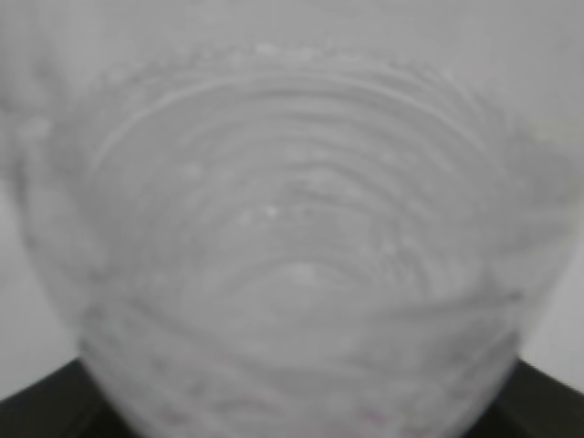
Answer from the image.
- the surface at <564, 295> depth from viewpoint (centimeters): 32.5
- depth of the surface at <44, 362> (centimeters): 29.3
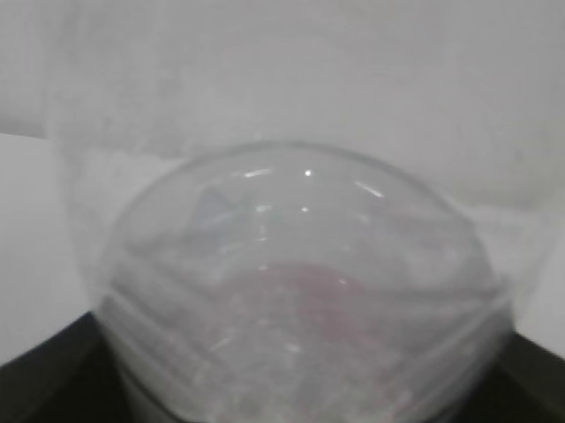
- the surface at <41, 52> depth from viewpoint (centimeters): 30.2
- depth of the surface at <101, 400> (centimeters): 7.7
